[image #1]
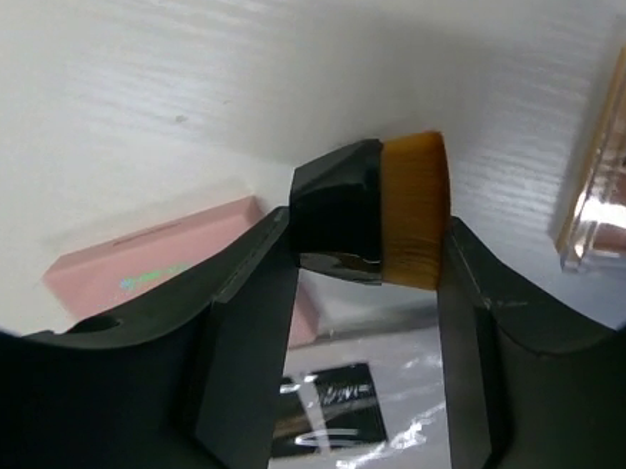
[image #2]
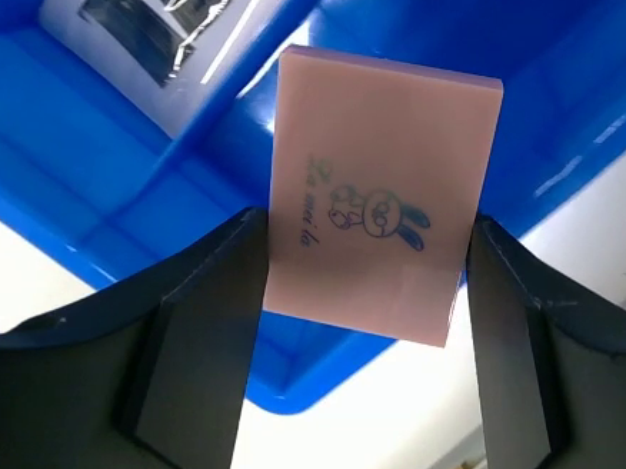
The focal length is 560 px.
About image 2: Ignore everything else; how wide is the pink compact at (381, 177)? 49 mm
